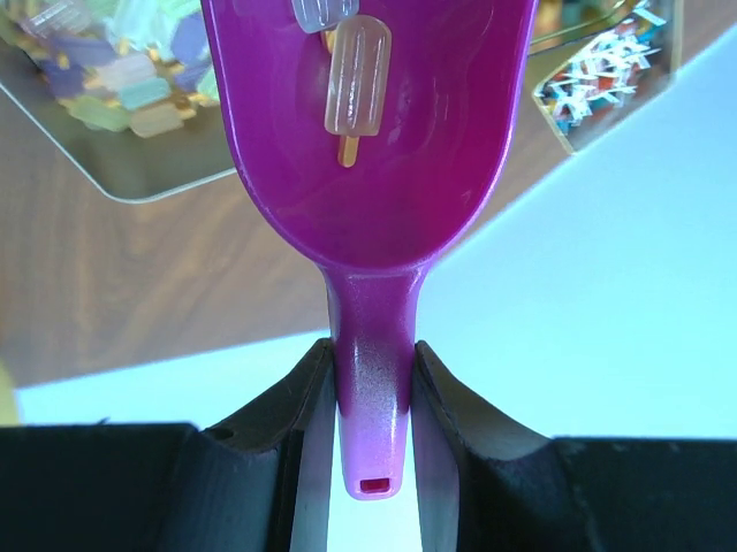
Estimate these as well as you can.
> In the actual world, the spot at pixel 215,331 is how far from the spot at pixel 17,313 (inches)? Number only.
10.3
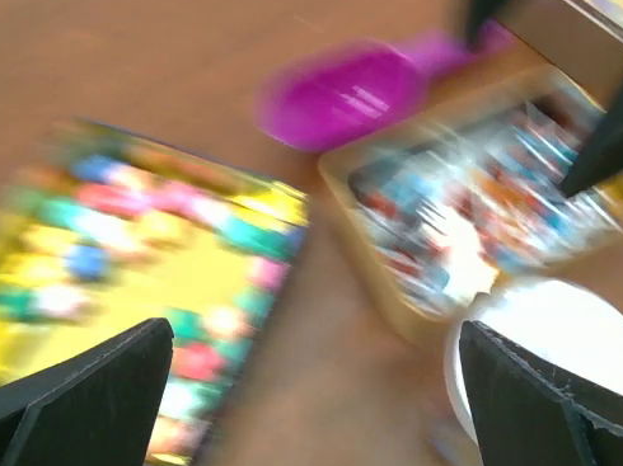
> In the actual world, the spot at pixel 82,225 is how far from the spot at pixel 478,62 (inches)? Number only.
13.1
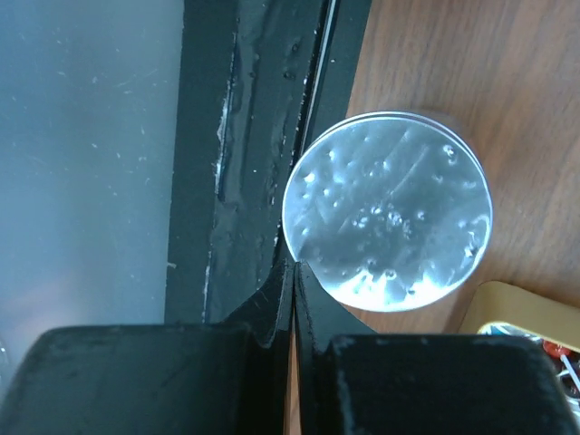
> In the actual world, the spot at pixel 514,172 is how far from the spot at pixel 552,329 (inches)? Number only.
3.6
